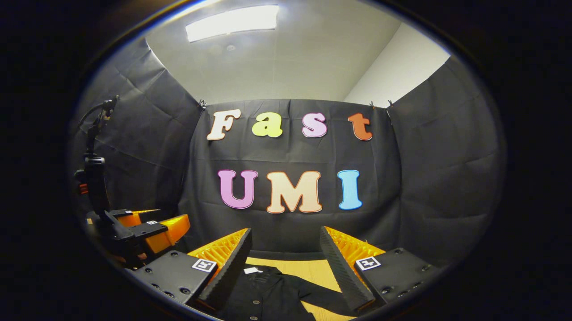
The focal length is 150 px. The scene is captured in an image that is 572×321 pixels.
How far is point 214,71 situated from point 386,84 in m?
2.493

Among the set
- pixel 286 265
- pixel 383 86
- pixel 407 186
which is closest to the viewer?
pixel 286 265

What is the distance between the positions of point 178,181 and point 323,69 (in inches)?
100.92

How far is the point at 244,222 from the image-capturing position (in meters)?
0.916

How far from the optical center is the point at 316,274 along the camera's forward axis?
1.783 ft

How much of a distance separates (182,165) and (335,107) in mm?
1393

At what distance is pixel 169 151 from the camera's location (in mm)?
828

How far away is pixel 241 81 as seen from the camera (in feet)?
6.321

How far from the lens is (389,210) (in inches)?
33.53

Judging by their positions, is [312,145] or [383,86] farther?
[383,86]

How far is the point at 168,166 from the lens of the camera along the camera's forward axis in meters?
0.826

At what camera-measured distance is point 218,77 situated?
5.672ft

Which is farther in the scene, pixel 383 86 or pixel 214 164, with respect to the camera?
pixel 383 86

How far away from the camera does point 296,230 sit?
2.892 ft

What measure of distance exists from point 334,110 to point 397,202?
988 mm

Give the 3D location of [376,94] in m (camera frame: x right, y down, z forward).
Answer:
(1.270, -1.226, 1.420)

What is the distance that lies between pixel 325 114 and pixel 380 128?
0.502 meters

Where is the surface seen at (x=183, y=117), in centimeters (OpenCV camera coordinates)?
(-82.7, -53.4, 92.6)

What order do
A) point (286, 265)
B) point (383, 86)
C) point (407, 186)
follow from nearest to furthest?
point (286, 265), point (407, 186), point (383, 86)

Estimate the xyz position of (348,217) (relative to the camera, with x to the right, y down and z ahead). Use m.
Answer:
(0.431, 0.322, 0.865)

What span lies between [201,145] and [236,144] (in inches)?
12.42

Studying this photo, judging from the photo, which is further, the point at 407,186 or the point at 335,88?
the point at 335,88

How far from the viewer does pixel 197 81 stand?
1.689 m
